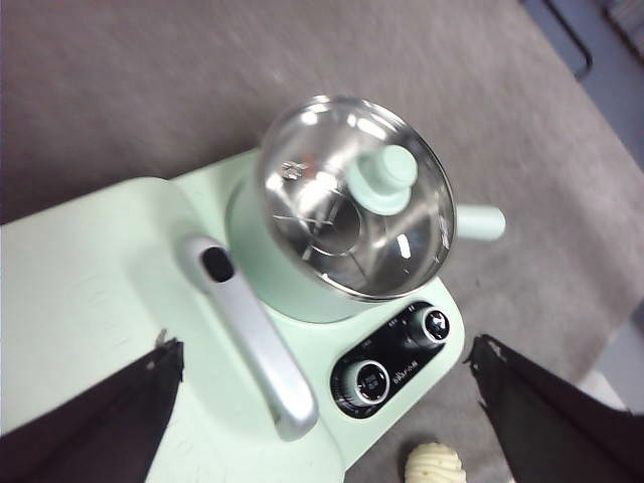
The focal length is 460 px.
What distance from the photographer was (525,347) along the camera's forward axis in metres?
0.535

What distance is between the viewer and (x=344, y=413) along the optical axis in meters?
0.353

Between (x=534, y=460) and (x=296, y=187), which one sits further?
(x=296, y=187)

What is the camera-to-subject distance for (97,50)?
43.3 centimetres

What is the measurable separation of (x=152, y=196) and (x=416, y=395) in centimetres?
26.4

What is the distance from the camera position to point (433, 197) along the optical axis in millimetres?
355

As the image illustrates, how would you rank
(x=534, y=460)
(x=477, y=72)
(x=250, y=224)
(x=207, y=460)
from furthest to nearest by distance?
(x=477, y=72) → (x=250, y=224) → (x=207, y=460) → (x=534, y=460)

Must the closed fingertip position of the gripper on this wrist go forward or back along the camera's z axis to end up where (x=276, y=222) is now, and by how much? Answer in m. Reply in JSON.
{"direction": "forward", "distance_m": 0.163}

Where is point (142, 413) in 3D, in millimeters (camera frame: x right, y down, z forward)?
(-41, 37, 101)

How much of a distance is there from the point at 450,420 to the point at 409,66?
0.452m

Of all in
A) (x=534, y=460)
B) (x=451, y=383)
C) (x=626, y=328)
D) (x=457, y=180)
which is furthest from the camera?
(x=626, y=328)

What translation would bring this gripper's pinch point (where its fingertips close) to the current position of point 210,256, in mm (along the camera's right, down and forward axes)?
(-73, -21, 154)

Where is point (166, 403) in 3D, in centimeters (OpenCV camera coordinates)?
(-4.0, 3.9, 11.2)

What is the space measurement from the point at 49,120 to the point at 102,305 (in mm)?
207

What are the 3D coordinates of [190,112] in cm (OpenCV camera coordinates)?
(-13.7, -12.8, 45.3)

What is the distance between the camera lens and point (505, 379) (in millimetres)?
101

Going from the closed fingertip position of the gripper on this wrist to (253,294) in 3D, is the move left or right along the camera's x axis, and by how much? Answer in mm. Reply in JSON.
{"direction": "left", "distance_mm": 48}

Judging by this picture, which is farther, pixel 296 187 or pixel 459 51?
pixel 459 51

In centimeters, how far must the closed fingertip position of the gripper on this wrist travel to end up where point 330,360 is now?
24.9

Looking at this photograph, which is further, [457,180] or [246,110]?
[457,180]

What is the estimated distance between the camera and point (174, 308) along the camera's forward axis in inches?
11.59

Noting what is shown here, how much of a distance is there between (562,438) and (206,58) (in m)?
0.493

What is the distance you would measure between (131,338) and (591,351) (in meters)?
0.549

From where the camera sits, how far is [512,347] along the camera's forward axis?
52.7 cm

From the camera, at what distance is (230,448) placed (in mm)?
279

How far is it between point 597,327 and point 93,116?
63.4 centimetres

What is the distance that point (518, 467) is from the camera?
0.327 ft
